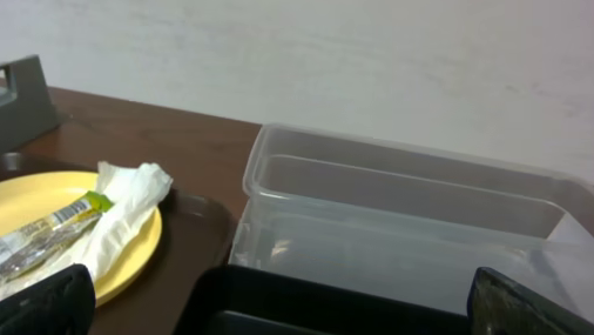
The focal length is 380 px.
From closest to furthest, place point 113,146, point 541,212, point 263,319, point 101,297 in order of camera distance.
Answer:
point 101,297 → point 263,319 → point 541,212 → point 113,146

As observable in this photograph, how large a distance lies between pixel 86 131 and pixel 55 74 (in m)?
0.184

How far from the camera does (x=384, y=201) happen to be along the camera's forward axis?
41.5 cm

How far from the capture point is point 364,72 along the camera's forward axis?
580mm

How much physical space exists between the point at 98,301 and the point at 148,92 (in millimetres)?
425

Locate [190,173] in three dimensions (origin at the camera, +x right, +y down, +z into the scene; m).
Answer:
(-0.132, 0.007, 0.466)

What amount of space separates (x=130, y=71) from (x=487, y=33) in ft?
1.779

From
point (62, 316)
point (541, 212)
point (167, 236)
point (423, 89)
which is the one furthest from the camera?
point (423, 89)

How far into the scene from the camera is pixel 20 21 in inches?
22.67

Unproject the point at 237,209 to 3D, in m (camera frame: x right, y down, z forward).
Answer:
(-0.065, 0.046, 0.416)

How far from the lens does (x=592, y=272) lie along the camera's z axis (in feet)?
0.959

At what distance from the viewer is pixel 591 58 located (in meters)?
0.551

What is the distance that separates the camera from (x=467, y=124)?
1.992 feet

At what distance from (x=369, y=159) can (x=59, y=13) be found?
0.530 meters

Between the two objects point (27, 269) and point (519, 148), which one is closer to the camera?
point (27, 269)

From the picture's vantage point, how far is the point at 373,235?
28.5 cm

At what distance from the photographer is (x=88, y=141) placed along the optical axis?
19.22 inches

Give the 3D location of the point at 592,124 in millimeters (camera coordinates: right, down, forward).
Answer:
(444, -66, 593)

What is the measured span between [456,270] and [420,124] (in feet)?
1.153

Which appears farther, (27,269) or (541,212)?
(541,212)

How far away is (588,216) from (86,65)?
0.693m

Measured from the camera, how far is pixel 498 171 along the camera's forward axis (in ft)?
1.296

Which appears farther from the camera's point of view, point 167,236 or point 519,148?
point 519,148
